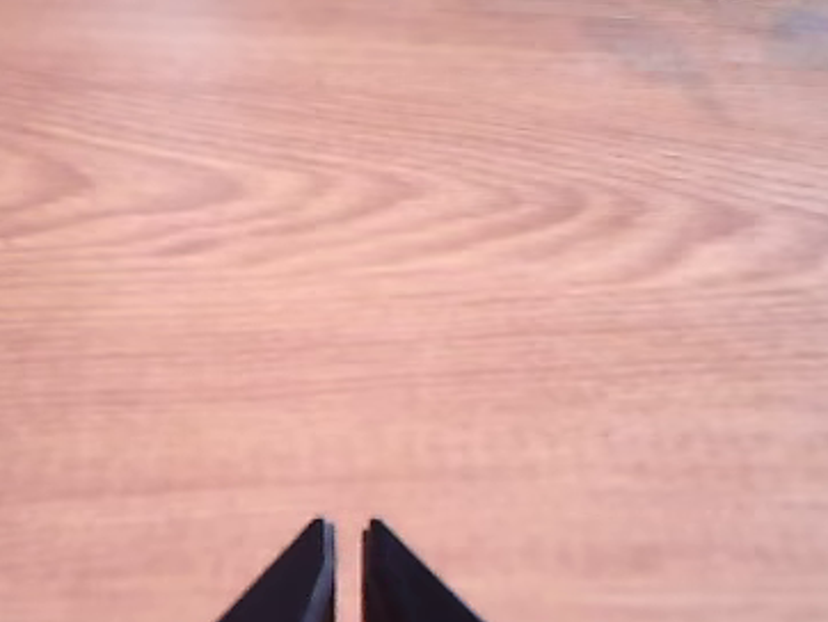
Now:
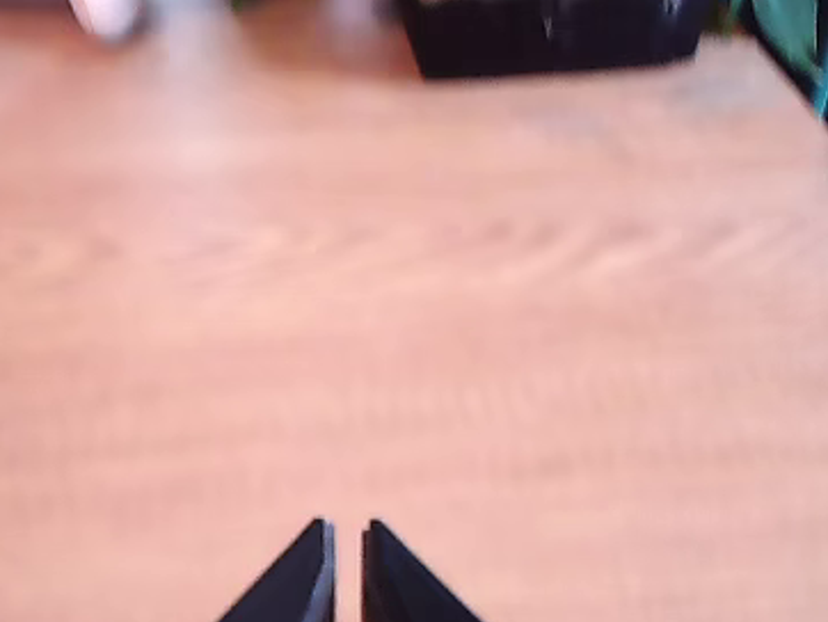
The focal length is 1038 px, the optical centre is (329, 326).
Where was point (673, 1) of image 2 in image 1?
out of view
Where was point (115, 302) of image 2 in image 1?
[79, 259]
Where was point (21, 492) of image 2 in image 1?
out of view
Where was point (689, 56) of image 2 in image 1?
out of view
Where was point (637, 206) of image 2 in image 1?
[733, 187]
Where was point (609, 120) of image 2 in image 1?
[697, 58]
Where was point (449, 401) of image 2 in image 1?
[507, 449]
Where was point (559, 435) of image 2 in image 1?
[644, 513]
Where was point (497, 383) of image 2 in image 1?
[567, 427]
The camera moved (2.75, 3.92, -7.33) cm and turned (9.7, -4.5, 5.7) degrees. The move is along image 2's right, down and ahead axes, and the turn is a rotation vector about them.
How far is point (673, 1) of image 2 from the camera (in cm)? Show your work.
Match in image 1: out of view, so can't triangulate
Estimated depth ≈ 41.0 cm
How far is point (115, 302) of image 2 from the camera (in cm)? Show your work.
Match in image 1: (79, 259)
Lens distortion: small
With the camera's turn undone = (79, 259) rotated by (-9.7, 4.5, -5.7) degrees = (166, 456)
Parallax in y = 456 - 302 = 154 px
Pixels from centre = 456 - 326 = 130 px
Depth = (focal length · move down - pixels from centre · move ahead) / parallax = (1038 · 3.92 - 130 · (-7.33)) / 154 = (4068.96 - (-952.9)) / 154 = 5021.86 / 154 = 32.6 cm
